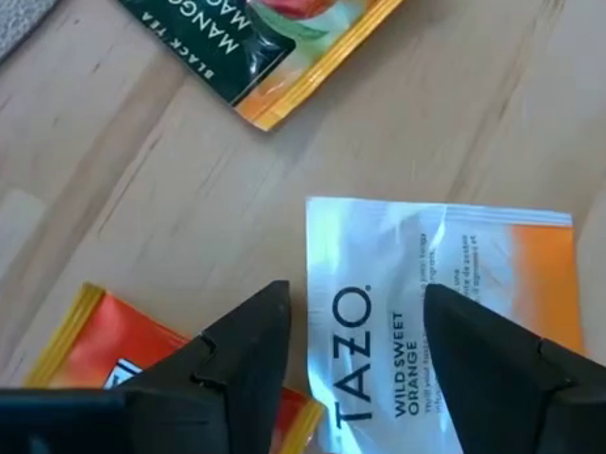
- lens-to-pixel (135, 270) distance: 3.9 in
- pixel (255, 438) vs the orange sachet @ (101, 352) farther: the orange sachet @ (101, 352)
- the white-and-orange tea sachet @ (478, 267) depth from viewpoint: 4.4 in
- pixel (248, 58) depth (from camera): 4.2 in
